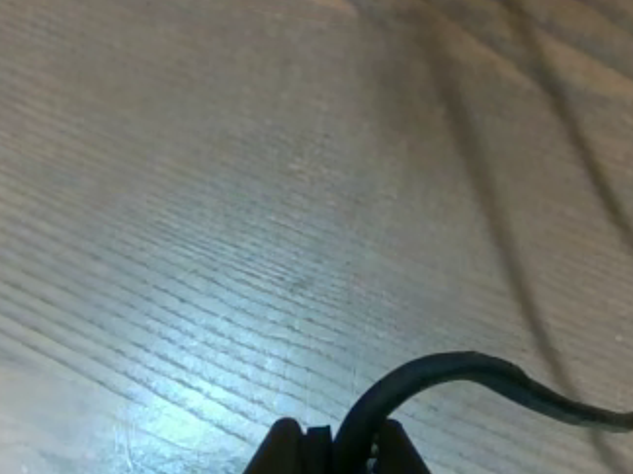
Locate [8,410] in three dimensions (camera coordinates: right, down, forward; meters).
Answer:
(-0.131, 0.074, 0.273)

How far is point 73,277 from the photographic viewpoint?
266 mm

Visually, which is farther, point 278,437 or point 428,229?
point 428,229

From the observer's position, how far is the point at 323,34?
25.1cm

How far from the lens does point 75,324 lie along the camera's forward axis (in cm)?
26.8

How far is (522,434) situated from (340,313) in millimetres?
92

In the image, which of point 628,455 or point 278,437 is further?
point 628,455

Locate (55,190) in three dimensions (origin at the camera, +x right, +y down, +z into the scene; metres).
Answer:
(-0.106, -0.019, 0.263)

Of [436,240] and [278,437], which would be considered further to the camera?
[436,240]

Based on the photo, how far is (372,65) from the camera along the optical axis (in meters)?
0.251

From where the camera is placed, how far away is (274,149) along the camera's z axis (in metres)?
0.257

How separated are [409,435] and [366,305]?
0.193ft

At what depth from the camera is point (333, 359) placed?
264mm

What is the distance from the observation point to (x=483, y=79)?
250 millimetres

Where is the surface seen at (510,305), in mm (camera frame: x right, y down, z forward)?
(80, 28, 258)

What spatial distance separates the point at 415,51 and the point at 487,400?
146 millimetres

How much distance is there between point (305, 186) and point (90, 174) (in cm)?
8.8

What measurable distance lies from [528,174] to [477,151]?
0.023 meters

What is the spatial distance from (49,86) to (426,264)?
169mm

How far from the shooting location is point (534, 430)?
0.263 m

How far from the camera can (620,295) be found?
0.256 meters
